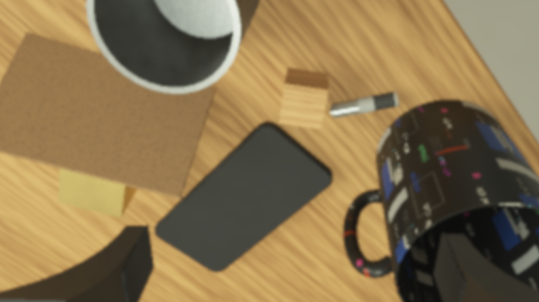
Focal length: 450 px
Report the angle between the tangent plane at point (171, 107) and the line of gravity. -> approx. 37°
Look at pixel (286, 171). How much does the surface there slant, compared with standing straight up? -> approx. 90°
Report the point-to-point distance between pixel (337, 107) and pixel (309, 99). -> approx. 30 millimetres
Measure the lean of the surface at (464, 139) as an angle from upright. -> approx. 1°
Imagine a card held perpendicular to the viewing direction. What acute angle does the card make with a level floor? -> approx. 33°
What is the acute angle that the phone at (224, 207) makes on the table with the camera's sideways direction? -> approx. 49°
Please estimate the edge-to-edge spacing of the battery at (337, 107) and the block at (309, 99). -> approx. 5 millimetres
